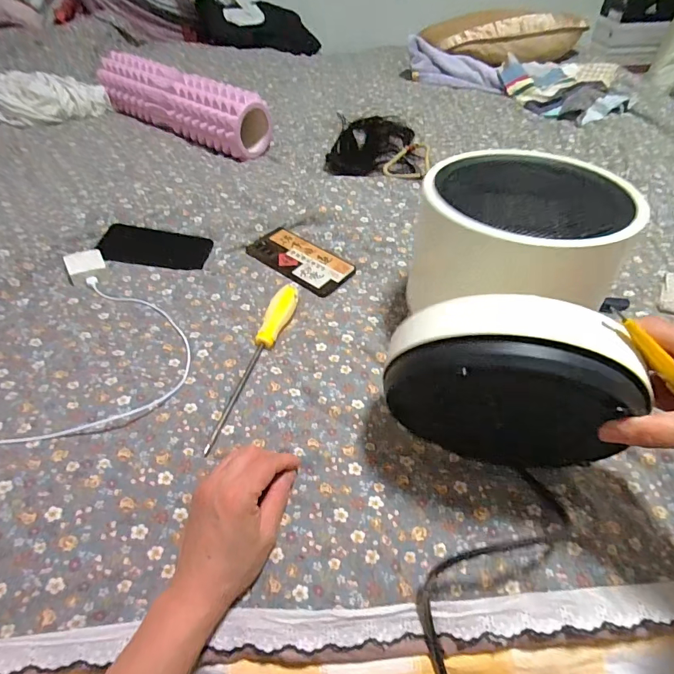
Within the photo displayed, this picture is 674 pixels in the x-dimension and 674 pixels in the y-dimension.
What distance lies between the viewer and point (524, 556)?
33.4 cm

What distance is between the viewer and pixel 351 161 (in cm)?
81.5

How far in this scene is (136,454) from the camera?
36.7 centimetres

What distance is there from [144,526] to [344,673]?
0.20 metres

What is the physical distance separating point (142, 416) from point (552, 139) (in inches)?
37.42

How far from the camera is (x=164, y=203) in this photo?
67.4 centimetres

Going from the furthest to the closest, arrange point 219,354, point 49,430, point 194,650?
point 219,354
point 49,430
point 194,650

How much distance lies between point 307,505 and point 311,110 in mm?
941

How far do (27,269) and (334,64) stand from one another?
1.13 metres

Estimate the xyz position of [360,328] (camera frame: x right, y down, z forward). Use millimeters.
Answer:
(28, -10, 487)

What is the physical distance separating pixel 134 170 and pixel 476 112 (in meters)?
0.80

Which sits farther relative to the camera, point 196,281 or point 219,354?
point 196,281

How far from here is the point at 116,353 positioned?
0.46 meters

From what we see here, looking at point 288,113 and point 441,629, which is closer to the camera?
point 441,629

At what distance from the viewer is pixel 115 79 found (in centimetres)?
91.8

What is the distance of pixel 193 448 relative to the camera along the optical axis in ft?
1.25

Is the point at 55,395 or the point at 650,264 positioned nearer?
the point at 55,395

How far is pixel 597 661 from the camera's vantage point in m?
0.33

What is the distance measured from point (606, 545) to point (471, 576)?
0.391ft

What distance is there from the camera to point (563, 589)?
1.072ft

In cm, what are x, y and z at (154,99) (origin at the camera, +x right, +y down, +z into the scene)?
(-38.2, -50.0, 85.5)

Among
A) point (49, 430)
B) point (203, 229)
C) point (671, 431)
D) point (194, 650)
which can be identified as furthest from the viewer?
point (203, 229)

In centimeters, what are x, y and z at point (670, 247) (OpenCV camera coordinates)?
(49.4, -13.3, 60.3)
